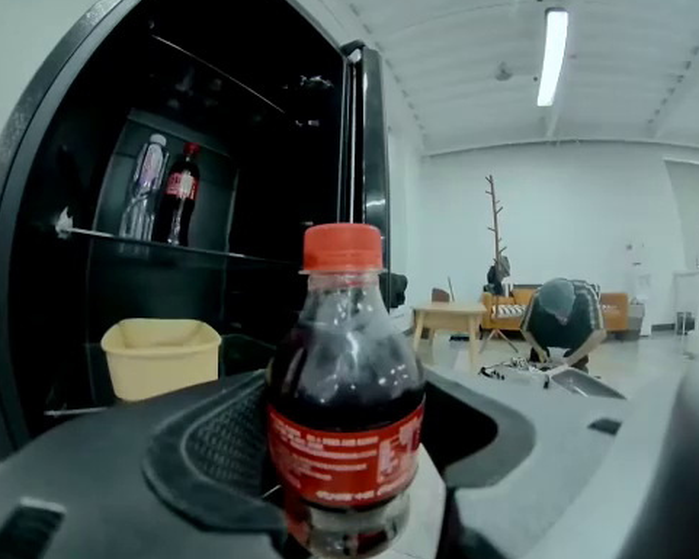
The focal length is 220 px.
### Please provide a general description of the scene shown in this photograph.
A bottle of dark liquid with a red cap and red label is held in front of the camera, beside an open black cabinet containing two more bottles and a pale yellow container. In the background is a white-walled room with a wooden table, an orange-brown sofa and a coat stand. A person is bent over some items near the floor.

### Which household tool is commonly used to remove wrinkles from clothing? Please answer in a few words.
A clothes iron

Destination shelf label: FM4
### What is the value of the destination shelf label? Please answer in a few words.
FM4

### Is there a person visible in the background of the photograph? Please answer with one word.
Yes

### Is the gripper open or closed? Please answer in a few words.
Closed around a bottle

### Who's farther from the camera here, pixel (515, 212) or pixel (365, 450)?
pixel (515, 212)

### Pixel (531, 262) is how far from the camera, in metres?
2.46

